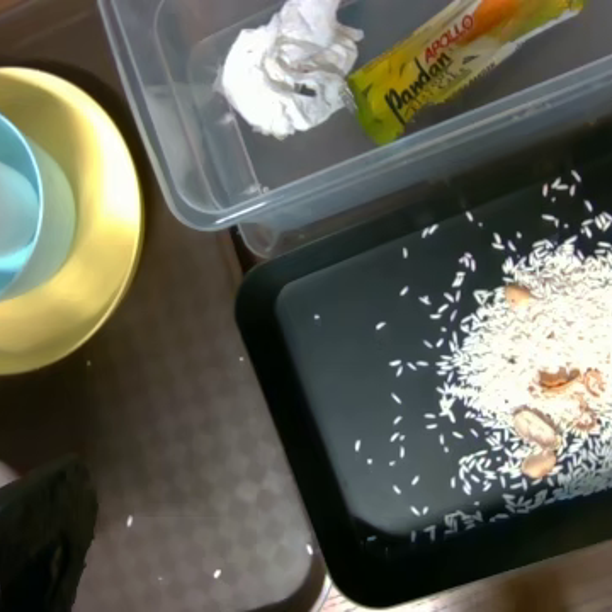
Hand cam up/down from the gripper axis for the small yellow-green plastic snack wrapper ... up
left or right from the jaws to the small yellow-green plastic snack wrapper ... right
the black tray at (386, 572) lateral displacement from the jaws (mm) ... right 14
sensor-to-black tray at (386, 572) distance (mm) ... 301
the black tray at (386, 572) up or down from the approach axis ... down
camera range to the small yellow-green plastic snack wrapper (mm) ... 290
